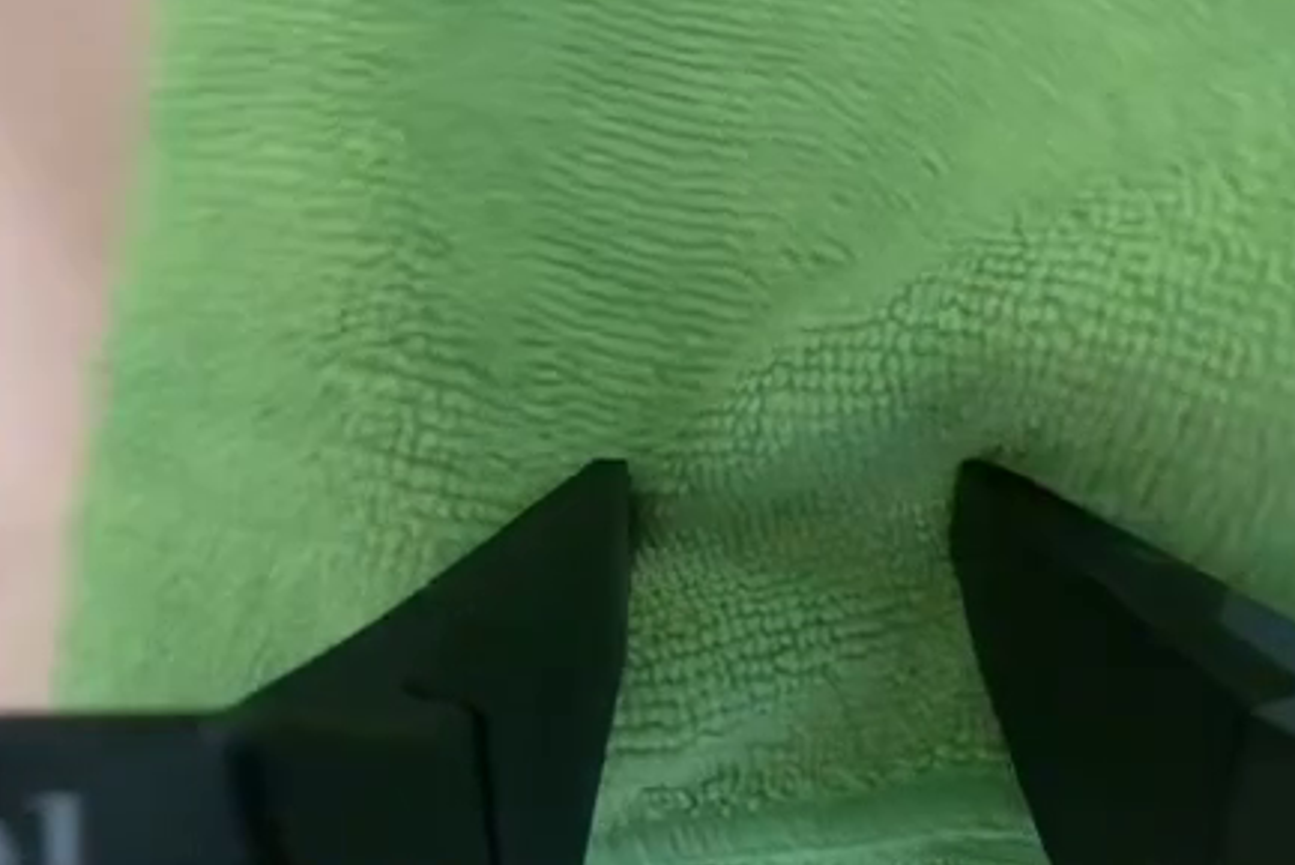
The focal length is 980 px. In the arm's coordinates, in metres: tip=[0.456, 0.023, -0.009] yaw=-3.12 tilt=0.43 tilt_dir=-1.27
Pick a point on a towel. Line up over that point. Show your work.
Towel: at (797, 510)
Going straight down, the gripper lands at: (816, 508)
Offset right in the picture ≈ -0.002 m
Offset up in the picture ≈ 0.001 m
Picture right, in the arm's axes = (cos(yaw), sin(yaw)) = (cos(-3.12), sin(-3.12)) = (-1.000, -0.022)
Picture up, in the arm's axes = (-sin(yaw), cos(yaw)) = (0.022, -1.000)
Move = offset right × picture right + offset up × picture up = -0.002 × (-1.000, -0.022) + 0.001 × (0.022, -1.000) = (0.002, -0.001) m
Target = tip + move = (0.456, 0.023) + (0.002, -0.001) = (0.458, 0.022) m
Distance to move = √(0.002² + (-0.001)²) = 0.002 m
Lined up already (within 0.02 m)? 0.002 < 0.02, so yes
